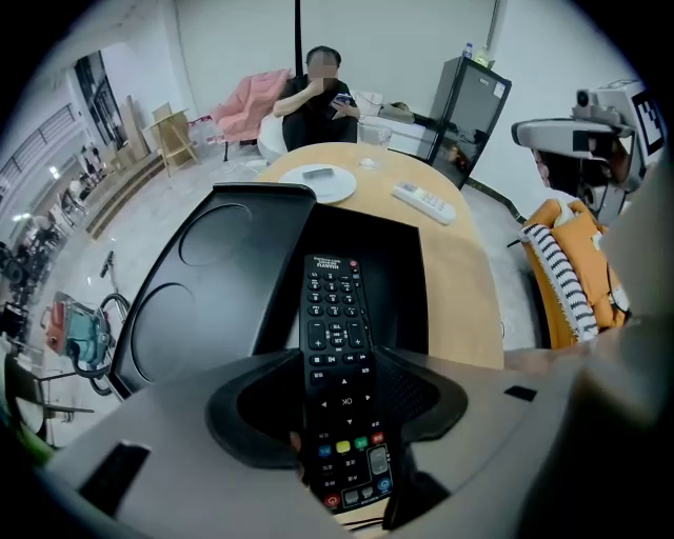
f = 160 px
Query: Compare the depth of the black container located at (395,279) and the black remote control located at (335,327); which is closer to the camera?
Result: Closer: the black remote control
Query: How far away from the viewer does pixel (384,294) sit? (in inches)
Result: 7.2 in.
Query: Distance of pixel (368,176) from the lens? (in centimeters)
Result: I'd say 32.9 cm.
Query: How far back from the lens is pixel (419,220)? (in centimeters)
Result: Close to 26.2 cm.
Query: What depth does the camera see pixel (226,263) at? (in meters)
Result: Depth: 0.117 m.
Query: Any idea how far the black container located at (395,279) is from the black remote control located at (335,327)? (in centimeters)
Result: That's roughly 11.9 cm.
